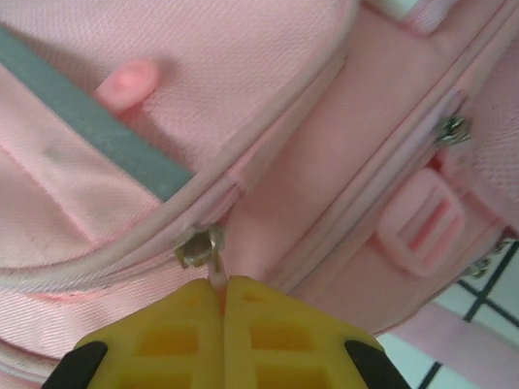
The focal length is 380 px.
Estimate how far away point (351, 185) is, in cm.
11.9
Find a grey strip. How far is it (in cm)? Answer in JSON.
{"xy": [52, 98], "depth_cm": 13.0}
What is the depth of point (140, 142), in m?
0.118
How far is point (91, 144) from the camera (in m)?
0.121
